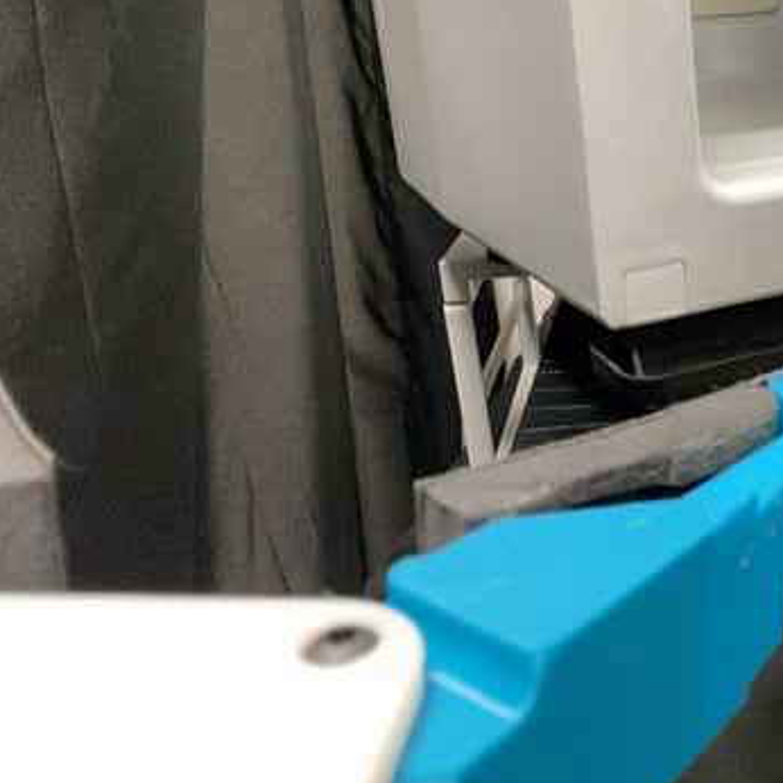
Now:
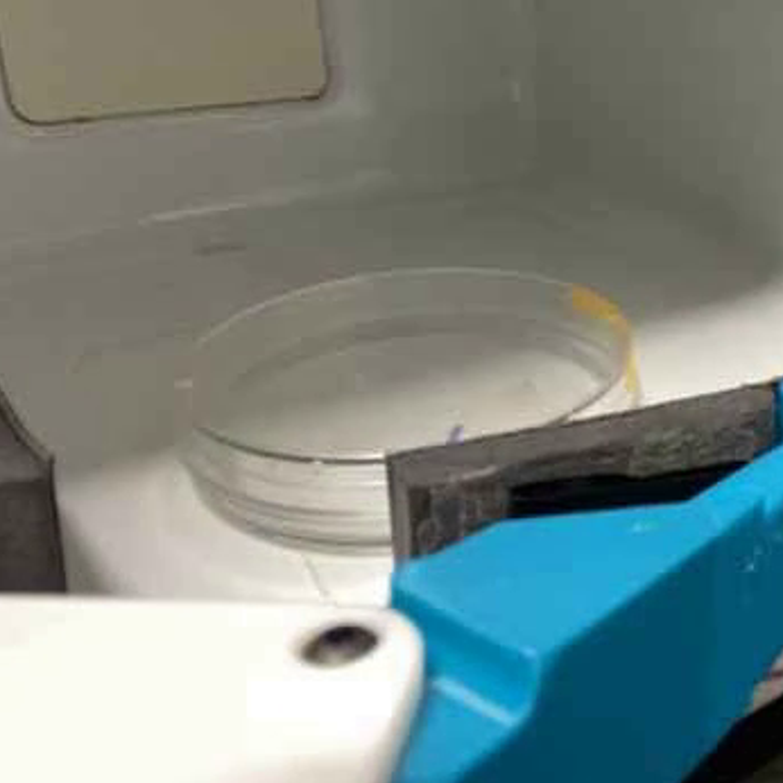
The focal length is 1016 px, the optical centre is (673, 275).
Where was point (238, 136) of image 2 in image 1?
[726, 37]
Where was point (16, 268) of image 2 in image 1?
hidden
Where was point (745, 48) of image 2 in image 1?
out of view
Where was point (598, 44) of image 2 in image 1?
out of view
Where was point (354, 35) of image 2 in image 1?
out of view
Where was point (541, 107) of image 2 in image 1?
out of view
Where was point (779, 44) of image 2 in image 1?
out of view
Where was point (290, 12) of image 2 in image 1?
out of view
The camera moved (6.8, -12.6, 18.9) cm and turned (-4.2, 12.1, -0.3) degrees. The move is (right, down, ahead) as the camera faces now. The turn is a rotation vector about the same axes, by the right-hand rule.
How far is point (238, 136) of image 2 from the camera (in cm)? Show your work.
Same point in image 1: (726, 37)
Lens distortion: small
Without the rotation = (726, 37) rotated by (4.2, -12.1, 0.3) degrees = (510, -47)
Parallax in x = 510 - 238 = 272 px
Pixels from centre = 510 - 673 = -163 px
Depth = (focal length * move right - pixels from centre * move ahead) / parallax = (1016 * 6.8 - (-163) * 18.9) / 272 = (6908.8 - (-3080.7)) / 272 = 9989.5 / 272 = 36.7 cm
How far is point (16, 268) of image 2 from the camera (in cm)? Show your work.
Same point in image 1: hidden, so can't triangulate
Depth by eye: about 32.6 cm
